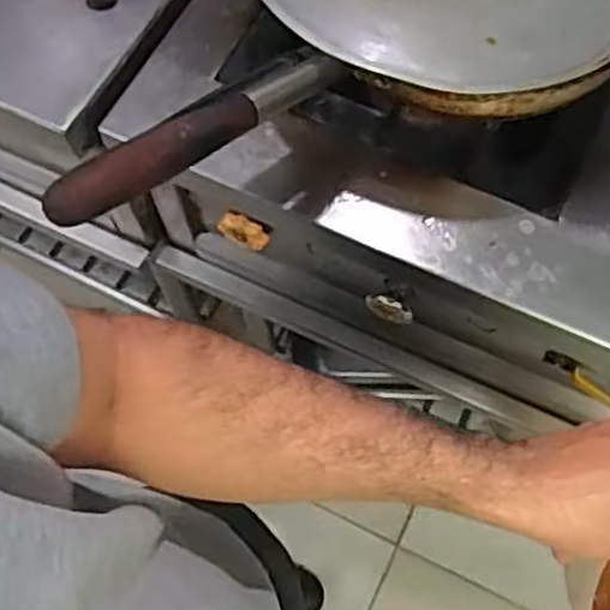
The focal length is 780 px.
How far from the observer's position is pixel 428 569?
1.284 meters

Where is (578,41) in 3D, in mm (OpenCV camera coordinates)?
(192, -185, 527)

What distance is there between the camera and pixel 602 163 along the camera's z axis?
61.1 centimetres

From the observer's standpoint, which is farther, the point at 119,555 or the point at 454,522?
the point at 454,522

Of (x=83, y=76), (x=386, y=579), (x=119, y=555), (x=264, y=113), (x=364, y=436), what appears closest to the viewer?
(x=119, y=555)

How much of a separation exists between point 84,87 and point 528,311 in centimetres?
40.3

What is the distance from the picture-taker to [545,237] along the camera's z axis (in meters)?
0.598

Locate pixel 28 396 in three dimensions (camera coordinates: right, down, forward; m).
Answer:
(-0.100, 0.033, 0.297)

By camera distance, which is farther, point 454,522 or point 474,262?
point 454,522

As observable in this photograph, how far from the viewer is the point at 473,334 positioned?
733mm

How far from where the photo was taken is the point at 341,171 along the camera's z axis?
61.7 cm

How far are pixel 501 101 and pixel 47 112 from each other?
0.356 m

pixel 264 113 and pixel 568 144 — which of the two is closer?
pixel 264 113

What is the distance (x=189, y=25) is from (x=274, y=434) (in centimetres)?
42.9

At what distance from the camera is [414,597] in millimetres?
1273

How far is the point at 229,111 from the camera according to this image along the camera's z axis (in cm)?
46.3

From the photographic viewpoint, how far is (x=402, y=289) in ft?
2.330

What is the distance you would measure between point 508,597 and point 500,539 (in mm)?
90

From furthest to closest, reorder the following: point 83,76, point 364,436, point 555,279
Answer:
point 83,76, point 555,279, point 364,436

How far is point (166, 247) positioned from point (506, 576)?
80.4 centimetres

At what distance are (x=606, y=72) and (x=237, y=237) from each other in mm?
362

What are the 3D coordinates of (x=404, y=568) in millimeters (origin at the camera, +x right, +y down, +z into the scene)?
(165, 432, 1286)

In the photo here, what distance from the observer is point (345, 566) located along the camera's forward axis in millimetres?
1278
